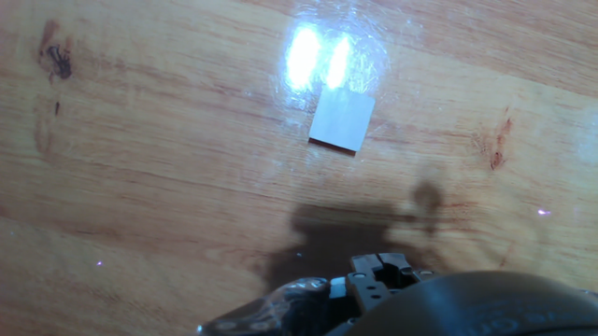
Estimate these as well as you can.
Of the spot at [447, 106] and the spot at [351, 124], the spot at [351, 124] is higher.
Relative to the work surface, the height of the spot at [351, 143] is 4.5 centimetres.
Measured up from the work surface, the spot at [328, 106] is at 4.4 centimetres.
